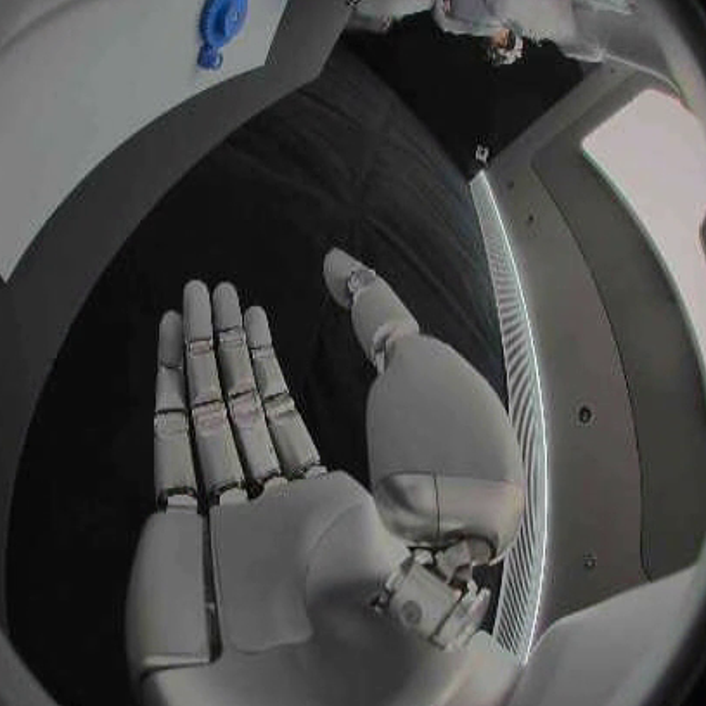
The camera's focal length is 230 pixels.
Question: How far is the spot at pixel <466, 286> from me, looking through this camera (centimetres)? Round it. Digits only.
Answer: 165

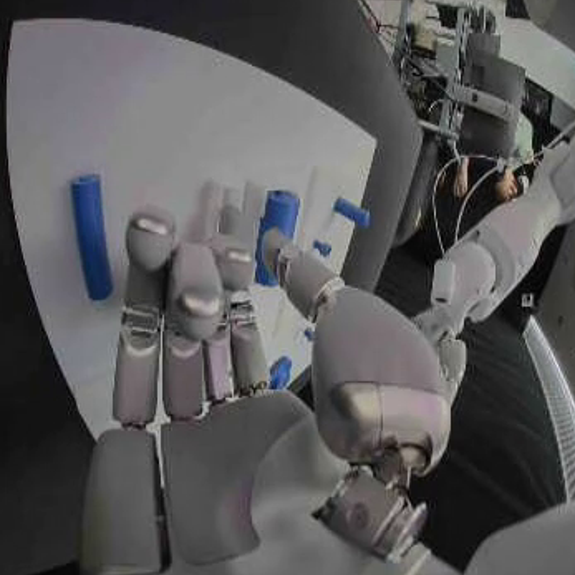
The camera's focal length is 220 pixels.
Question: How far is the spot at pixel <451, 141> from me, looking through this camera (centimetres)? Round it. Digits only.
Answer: 98

